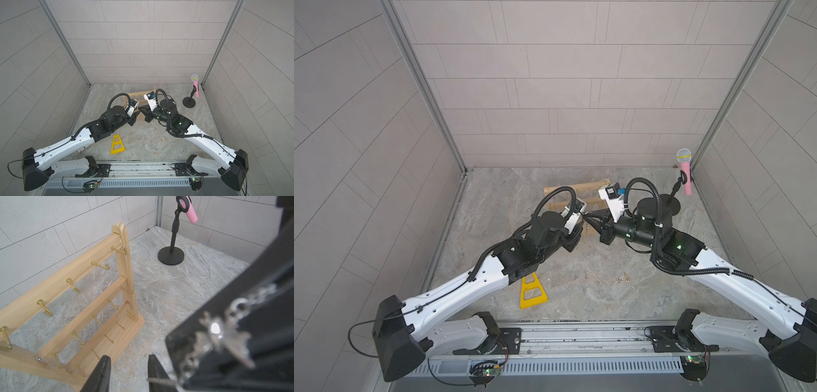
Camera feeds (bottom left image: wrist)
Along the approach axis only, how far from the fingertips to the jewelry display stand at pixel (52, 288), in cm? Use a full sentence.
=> The gripper's remaining advance to be level with the jewelry display stand at pixel (52, 288) is 7.4 cm.
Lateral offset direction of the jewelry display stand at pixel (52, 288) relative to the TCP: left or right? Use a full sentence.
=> Measured against the claw, the jewelry display stand at pixel (52, 288) lies left.
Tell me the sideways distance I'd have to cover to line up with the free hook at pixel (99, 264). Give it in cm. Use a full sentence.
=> In the left-right direction, the free hook at pixel (99, 264) is displaced from the claw by 4.4 cm left.
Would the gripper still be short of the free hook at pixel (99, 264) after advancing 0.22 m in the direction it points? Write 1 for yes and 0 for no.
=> 0
